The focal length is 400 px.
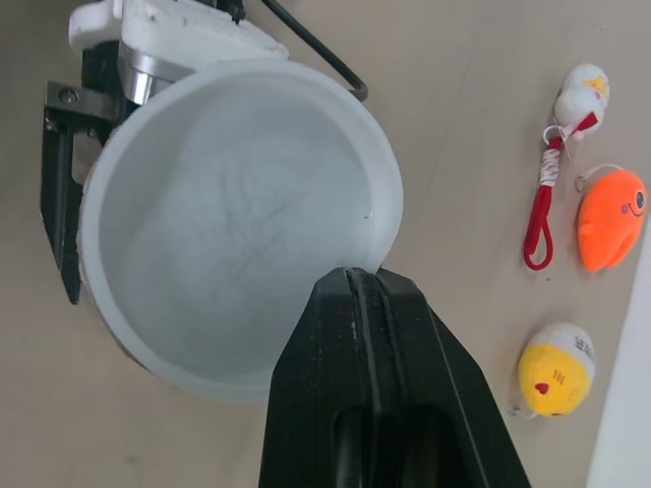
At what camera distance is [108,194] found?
0.234 ft

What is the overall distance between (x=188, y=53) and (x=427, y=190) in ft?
0.765

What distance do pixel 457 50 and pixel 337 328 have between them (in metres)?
0.328

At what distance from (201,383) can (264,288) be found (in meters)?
0.028

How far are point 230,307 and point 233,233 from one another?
0.018 meters

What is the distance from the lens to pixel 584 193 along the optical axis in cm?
43.0

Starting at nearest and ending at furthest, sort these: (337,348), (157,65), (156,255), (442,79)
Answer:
(337,348) → (156,255) → (157,65) → (442,79)

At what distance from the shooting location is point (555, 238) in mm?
407

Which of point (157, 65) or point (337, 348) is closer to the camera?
point (337, 348)

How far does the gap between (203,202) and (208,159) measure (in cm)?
1.0

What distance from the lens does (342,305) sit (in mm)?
72

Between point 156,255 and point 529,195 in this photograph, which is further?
point 529,195

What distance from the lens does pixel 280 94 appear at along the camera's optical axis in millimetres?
87

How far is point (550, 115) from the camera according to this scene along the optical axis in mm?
394

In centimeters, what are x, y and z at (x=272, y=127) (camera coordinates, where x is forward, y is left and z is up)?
(9.4, 1.3, 2.8)

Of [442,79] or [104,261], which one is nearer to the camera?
[104,261]

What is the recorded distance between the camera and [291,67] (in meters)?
0.080

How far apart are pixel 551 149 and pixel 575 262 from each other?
0.131m

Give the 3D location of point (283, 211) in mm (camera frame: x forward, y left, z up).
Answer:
(102, 11, 9)

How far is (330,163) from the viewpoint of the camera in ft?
0.328

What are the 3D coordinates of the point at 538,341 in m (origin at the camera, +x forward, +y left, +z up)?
(0.377, -0.201, -0.091)

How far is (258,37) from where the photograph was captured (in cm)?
12.4

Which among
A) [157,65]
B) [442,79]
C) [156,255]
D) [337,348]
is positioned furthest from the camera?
[442,79]
